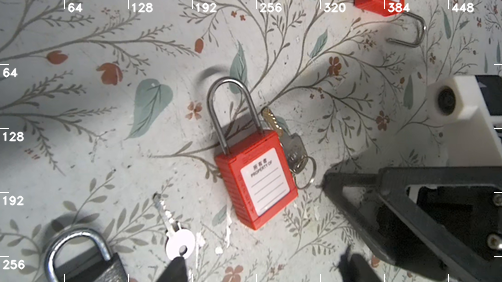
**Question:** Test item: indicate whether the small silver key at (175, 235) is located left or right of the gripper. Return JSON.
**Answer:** {"result": "left"}

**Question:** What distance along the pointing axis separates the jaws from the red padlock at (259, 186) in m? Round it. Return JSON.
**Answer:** {"result_m": 0.08}

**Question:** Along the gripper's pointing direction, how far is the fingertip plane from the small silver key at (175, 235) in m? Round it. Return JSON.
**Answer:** {"result_m": 0.07}

